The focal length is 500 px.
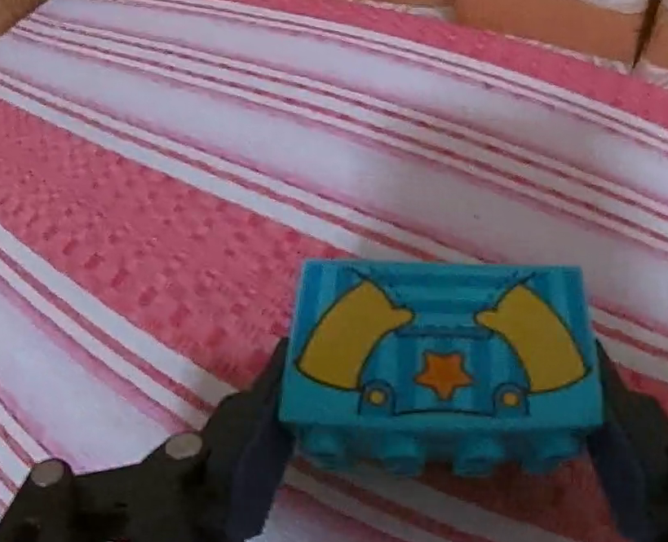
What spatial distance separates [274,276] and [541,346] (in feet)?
0.27

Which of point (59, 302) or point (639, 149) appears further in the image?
point (639, 149)

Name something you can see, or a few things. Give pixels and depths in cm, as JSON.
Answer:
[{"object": "pink-and-white striped cloth", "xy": [126, 252], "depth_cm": 15.7}, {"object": "blue toy brick", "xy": [441, 364], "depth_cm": 9.5}]

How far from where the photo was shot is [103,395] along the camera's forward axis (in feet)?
0.43

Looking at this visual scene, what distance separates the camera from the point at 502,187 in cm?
16.3

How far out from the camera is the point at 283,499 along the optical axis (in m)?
0.11

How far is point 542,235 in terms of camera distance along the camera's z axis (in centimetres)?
15.0

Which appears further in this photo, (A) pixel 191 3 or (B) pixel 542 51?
(A) pixel 191 3

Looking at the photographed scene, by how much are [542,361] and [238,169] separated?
0.410 feet

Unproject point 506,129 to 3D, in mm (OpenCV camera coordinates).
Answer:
(66, -55, 179)

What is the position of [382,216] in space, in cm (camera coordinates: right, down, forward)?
(1.6, -1.7, 15.9)

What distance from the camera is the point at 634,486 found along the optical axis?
0.217ft

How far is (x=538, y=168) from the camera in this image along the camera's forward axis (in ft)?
0.55

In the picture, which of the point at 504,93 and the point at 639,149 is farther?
the point at 504,93

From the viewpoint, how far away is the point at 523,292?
101mm

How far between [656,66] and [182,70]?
0.23 m

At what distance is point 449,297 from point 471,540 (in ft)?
0.19

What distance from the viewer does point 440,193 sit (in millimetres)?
163
